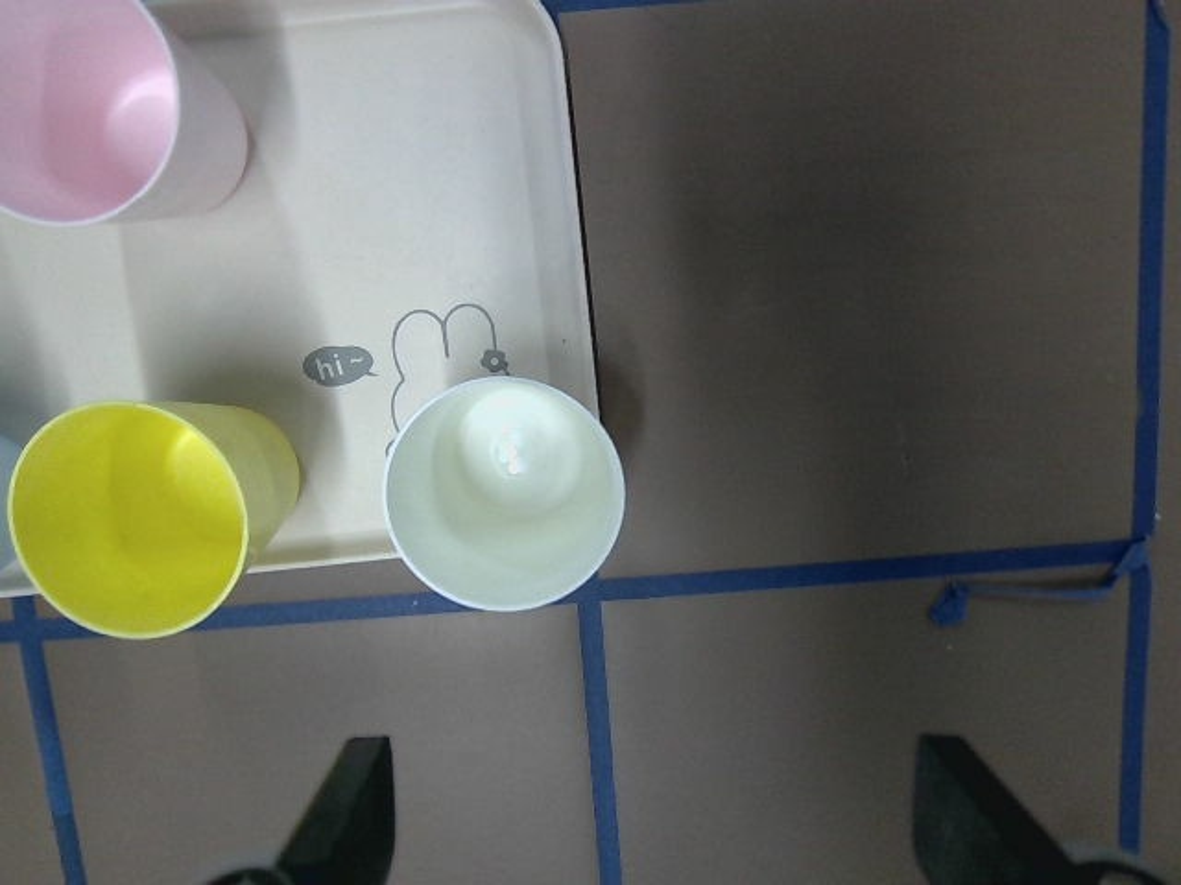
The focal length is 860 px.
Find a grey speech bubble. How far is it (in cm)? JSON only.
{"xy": [334, 367], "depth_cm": 34.8}
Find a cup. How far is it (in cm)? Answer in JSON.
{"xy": [141, 502], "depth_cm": 31.9}
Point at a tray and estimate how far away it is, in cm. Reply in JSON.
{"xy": [392, 259], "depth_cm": 34.1}
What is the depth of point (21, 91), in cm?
28.1
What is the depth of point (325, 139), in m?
0.333
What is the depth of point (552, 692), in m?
0.375
